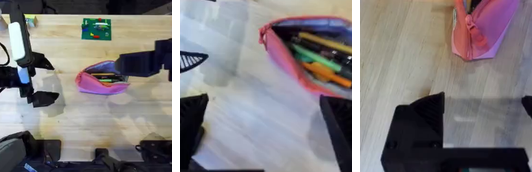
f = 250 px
Give the depth of point column 200, row 68 relative to the camera. Use inches. roughly 21.9 inches
Depth reading at the pens near column 335, row 58 (inches)? roughly 15.7 inches
Could you estimate how far point column 285, row 9 is from the camera (inches)? roughly 19.1 inches
Which object has the greater depth, point column 216, row 111 or point column 338, row 69? point column 216, row 111
Which is farther away in this picture, point column 311, row 141 or point column 222, row 57? point column 222, row 57
